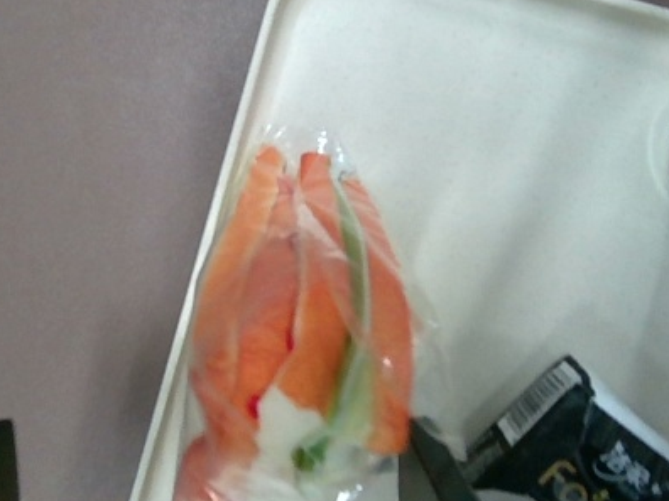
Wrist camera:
How far is the small black packet at pixel 585,446 from my fingertips (millimeters)? -> 123 millimetres.
how far left right up down to get on the sandwich at pixel 298,344
In millimeters, please. -> 19 millimetres to the right and 23 millimetres up.
What depth does the camera see the sandwich at pixel 298,344 at (millimeters)? -> 144 millimetres.
